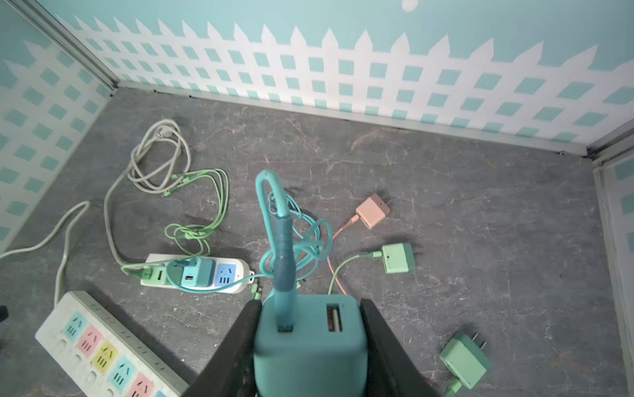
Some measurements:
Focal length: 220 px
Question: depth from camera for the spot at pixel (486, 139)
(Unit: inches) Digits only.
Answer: 17

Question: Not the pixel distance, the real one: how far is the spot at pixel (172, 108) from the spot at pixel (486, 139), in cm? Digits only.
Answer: 73

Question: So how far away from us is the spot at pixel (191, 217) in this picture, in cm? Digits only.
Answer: 45

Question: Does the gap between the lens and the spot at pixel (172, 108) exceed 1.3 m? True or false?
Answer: false

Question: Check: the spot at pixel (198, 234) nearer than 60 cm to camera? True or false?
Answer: true

